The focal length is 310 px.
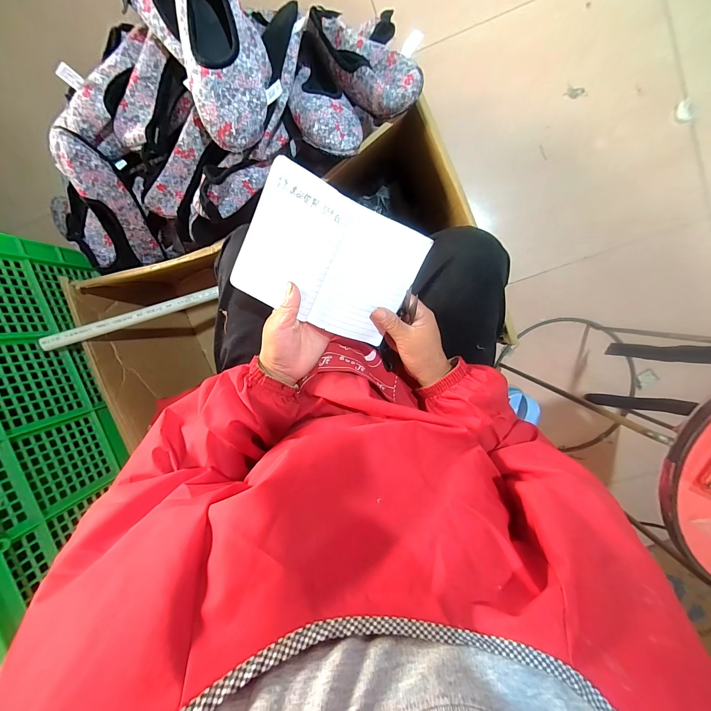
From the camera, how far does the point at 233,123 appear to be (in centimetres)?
43.0

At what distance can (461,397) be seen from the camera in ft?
1.22

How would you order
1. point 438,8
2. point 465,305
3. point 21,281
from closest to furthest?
point 465,305, point 21,281, point 438,8

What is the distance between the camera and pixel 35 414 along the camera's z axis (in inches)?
20.43

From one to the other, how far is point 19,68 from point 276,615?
1.50 meters

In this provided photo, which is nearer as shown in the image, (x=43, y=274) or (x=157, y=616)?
(x=157, y=616)

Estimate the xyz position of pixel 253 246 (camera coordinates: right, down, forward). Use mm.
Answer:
(-112, -120, 337)

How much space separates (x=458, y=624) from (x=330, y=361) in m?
0.28

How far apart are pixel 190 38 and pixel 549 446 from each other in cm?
70.4

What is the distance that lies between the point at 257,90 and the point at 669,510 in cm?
75.0

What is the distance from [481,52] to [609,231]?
0.53m

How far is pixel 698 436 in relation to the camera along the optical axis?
1.118 ft

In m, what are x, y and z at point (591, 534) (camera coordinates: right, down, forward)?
(0.188, 0.143, 0.244)

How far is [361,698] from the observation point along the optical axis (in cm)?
15.2

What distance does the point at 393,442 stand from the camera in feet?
1.04

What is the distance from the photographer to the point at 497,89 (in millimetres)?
739

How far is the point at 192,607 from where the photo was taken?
17.4cm

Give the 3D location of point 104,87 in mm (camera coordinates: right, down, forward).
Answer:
(-393, -419, 480)

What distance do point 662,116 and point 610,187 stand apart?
196 mm

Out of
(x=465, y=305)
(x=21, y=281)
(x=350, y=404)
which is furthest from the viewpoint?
(x=21, y=281)

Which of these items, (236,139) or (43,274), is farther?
(43,274)

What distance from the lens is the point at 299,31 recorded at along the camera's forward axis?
478 mm

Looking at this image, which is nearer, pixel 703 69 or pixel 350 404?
pixel 350 404
